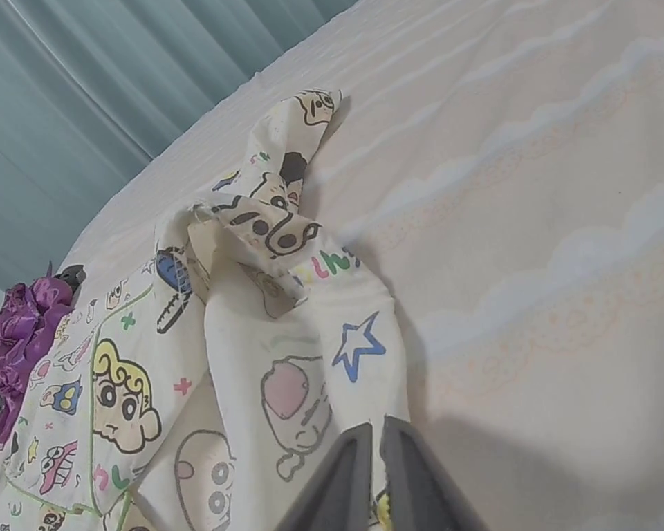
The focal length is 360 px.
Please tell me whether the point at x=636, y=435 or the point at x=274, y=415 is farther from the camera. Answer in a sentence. Of the point at x=636, y=435 and the point at x=274, y=415, the one farther from the camera is the point at x=274, y=415.
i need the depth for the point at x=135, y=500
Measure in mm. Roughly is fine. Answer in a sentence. Seen from the camera, the point at x=135, y=500 lies at a depth of 128 millimeters.
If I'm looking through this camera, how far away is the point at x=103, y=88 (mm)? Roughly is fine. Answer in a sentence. The camera sees the point at x=103, y=88 at a depth of 1269 millimeters.
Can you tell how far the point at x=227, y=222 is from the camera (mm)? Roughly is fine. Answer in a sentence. The point at x=227, y=222 lies at roughly 122 millimeters from the camera.
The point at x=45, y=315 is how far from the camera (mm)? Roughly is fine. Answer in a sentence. The distance between the lens and the point at x=45, y=315 is 493 millimeters.
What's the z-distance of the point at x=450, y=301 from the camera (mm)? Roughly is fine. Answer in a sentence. The photo places the point at x=450, y=301 at a depth of 118 millimeters.
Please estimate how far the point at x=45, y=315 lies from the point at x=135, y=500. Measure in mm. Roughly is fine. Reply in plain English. Straight-line distance, the point at x=45, y=315 to the point at x=135, y=500: 524 millimeters.
